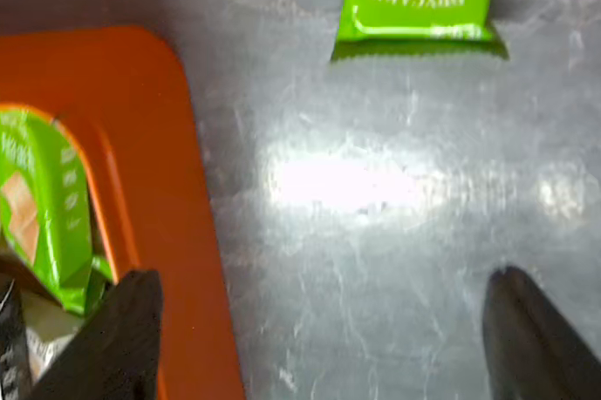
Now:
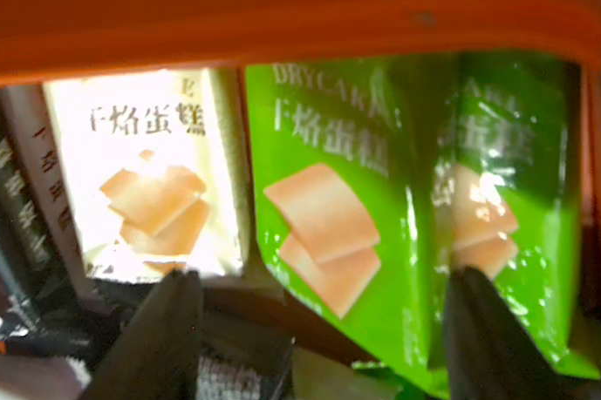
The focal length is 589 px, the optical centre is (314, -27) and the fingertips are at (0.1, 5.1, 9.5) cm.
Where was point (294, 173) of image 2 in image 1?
[9, 177]
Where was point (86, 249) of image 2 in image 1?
out of view
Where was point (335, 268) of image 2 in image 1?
[26, 233]
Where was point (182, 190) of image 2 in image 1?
out of view
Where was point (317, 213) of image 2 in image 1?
[18, 201]
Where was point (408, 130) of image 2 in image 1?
[44, 154]
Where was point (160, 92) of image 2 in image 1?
out of view
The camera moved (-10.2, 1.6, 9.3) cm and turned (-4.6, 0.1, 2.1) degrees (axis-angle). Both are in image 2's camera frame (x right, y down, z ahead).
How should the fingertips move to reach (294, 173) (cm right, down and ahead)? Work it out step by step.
Match in image 1: (9, 177)
Lens distortion: small
Without the rotation = (9, 177) rotated by (4.6, -0.1, -2.1) degrees = (22, 136)
Shift in x = 22 - 294 = -272 px
Pixels from centre = 22 - 314 = -292 px
Depth = (focal length * move right - pixels from centre * move ahead) / shift = (589 * (-10.2) - (-292) * 9.3) / (-272) = (-6007.8 - (-2715.6)) / (-272) = -3292.2 / (-272) = 12.1 cm
Right of the camera ≈ -0.4 cm
Down from the camera ≈ 3.8 cm
From the fingertips = (right, down, depth) - fingertips = (-0.4, 3.8, 12.1) - (0.1, 5.1, 9.5) = (-0.5, -1.3, 2.6) cm
If I closed now, would that point be between the fingertips? no
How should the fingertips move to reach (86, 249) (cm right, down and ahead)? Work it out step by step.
Match in image 1: out of view, so can't triangulate
Depth by eye ≈ 14.5 cm
Right of the camera ≈ -5.6 cm
Down from the camera ≈ 6.4 cm
From the fingertips = (right, down, depth) - fingertips = (-5.6, 6.4, 14.5) - (0.1, 5.1, 9.5) = (-5.7, 1.3, 5.0) cm
If I closed now, would that point be between the fingertips? no
